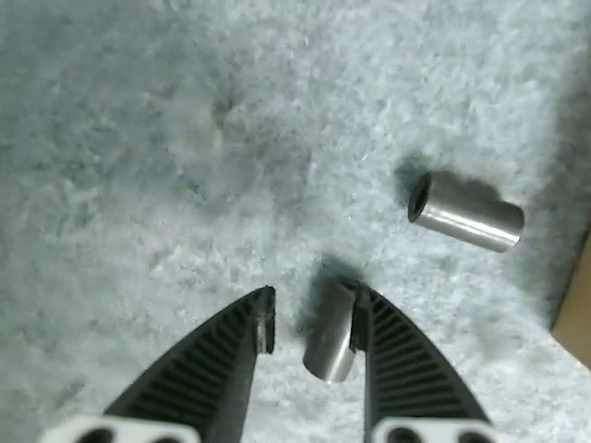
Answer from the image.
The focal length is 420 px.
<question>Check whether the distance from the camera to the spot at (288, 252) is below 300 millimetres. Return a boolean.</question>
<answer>true</answer>
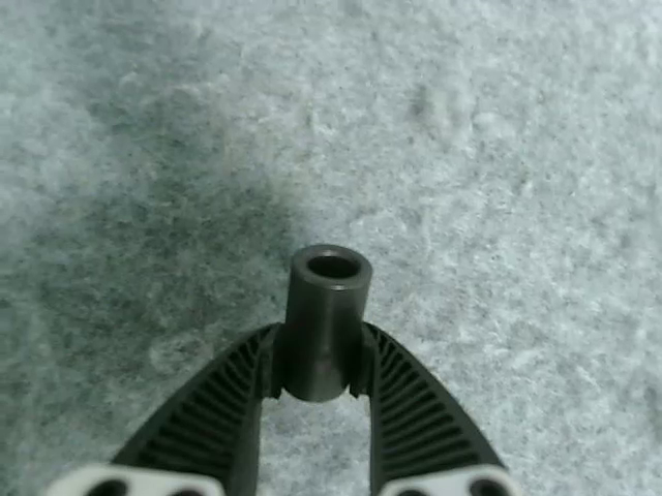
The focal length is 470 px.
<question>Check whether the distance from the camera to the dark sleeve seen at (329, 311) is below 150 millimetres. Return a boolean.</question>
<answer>true</answer>
